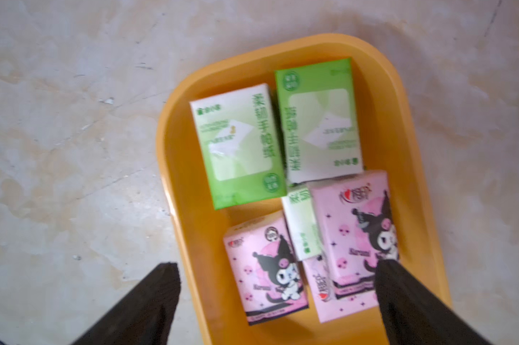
Input: If you packed items into a bag while scanning the picture left to right, would the green packet seen at x=234, y=116 go in after the pink rectangular tissue packet seen at x=351, y=201?
Output: no
Input: If the image were mirrored left-to-right, which side would the green packet seen at x=234, y=116 be on relative to the pink rectangular tissue packet seen at x=351, y=201, right or left?
Output: right
